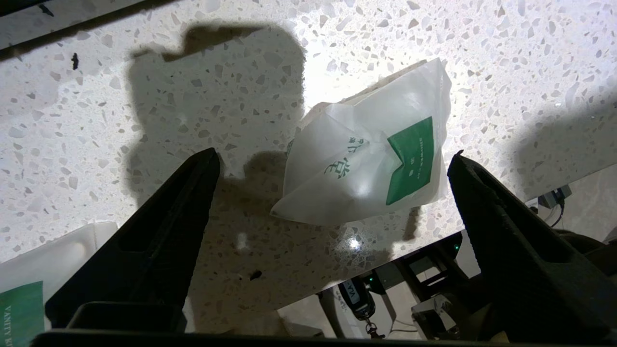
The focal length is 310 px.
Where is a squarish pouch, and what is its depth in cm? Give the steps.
Position in the image: (371, 158)
Edge pixels: (340, 102), (388, 212)
Size in the image = √((388 - 340)² + (212 - 102)²) = 120 px
True size ≈ 4.8 cm
Depth = focal length · true size / size in the image = 310 · 4.8 / 120 = 12.4 cm
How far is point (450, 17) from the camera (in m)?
0.135
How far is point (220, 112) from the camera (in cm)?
13.4
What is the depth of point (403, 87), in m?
0.124
